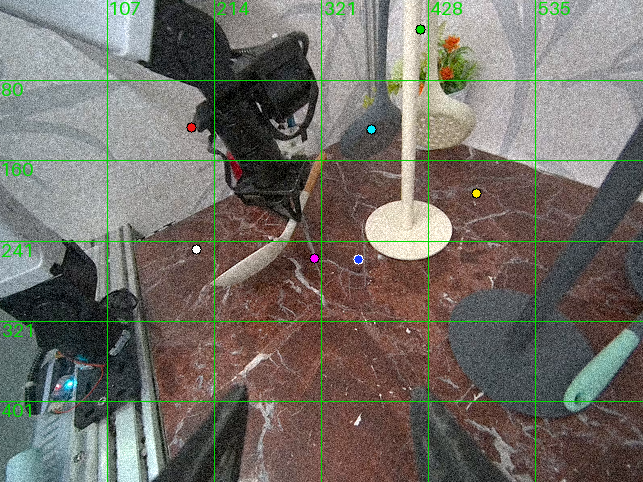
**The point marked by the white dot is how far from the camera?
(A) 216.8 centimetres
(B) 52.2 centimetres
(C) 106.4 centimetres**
(B) 52.2 centimetres

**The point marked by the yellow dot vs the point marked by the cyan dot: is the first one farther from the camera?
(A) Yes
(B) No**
(A) Yes

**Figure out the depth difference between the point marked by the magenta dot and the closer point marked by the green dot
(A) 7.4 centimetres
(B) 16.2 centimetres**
(B) 16.2 centimetres

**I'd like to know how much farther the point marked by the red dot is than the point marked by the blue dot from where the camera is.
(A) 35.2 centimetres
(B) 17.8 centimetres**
(B) 17.8 centimetres

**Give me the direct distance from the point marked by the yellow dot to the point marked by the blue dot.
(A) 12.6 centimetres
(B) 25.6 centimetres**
(B) 25.6 centimetres

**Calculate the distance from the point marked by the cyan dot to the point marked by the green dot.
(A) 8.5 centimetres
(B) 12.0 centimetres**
(B) 12.0 centimetres

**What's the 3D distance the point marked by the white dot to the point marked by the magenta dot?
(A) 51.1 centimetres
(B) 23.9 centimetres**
(B) 23.9 centimetres

